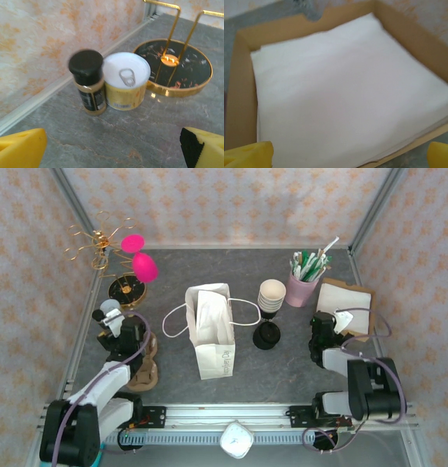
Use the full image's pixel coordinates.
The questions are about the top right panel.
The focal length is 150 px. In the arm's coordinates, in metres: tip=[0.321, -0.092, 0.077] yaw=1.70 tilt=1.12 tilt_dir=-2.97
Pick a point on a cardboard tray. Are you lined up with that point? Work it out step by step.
Cardboard tray: pixel (241, 89)
Going straight down, the gripper lands at: (355, 166)
Offset right in the image ≈ -0.113 m
Offset up in the image ≈ 0.067 m
Image right, in the arm's axes = (cos(yaw), sin(yaw)) = (cos(1.70), sin(1.70)) = (-0.129, 0.992)
Image up, in the arm's axes = (-sin(yaw), cos(yaw)) = (-0.992, -0.129)
Move = offset right * image right + offset up * image up = -0.113 * (-0.129, 0.992) + 0.067 * (-0.992, -0.129) = (-0.052, -0.121) m
Target = tip + move = (0.321, -0.092) + (-0.052, -0.121) = (0.269, -0.213) m
Distance to move = sqrt((-0.052)^2 + (-0.121)^2) = 0.132 m
Lined up (within 0.02 m)? 0.132 >= 0.02, so no
